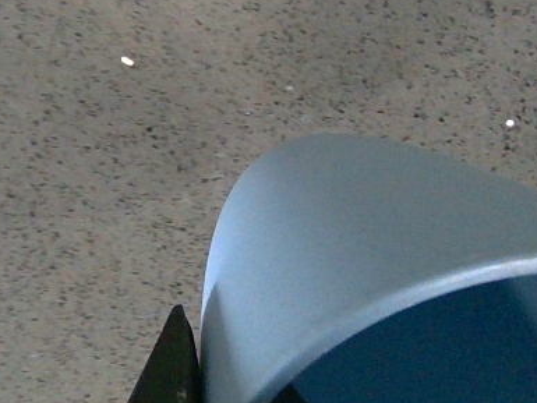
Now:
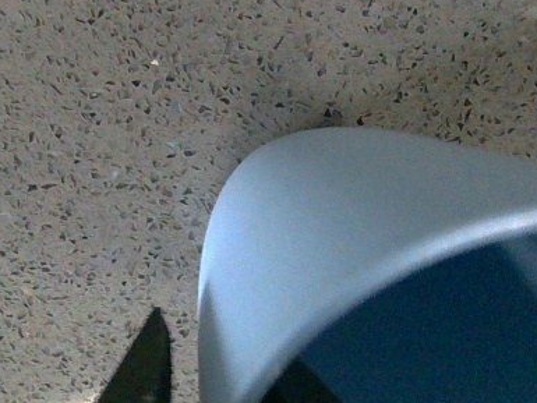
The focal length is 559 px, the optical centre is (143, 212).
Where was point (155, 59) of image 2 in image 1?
[289, 85]
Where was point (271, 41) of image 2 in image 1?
[371, 67]
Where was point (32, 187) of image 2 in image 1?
[204, 180]
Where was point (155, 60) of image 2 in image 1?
[289, 86]
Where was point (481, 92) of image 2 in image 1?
[533, 92]
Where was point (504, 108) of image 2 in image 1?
out of view
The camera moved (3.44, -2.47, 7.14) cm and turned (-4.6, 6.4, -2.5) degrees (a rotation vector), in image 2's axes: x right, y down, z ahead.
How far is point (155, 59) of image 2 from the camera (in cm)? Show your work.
Same point in image 1: (289, 85)
Lens distortion: small
Corrected for the turn = (289, 85) rotated by (4.6, -6.4, 2.5) degrees = (233, 46)
Parallax in x = 233 − 155 = 78 px
Pixels from centre = 233 − 143 = 90 px
Depth = (focal length × move right − pixels from centre × move ahead) ÷ parallax = (559 × 3.44 − 90 × 7.14) ÷ 78 = (1922.96 − 642.6) ÷ 78 = 1280.36 ÷ 78 = 16.4 cm
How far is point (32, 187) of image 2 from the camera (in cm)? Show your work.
Same point in image 1: (204, 180)
Lens distortion: small
Corrected for the turn = (204, 180) rotated by (4.6, -6.4, 2.5) degrees = (144, 136)
Parallax in x = 144 − 32 = 112 px
Pixels from centre = 144 − 143 = 1 px
Depth = (focal length × move right − pixels from centre × move ahead) ÷ parallax = (559 × 3.44 − 1 × 7.14) ÷ 112 = (1922.96 − 7.14) ÷ 112 = 1915.82 ÷ 112 = 17.1 cm
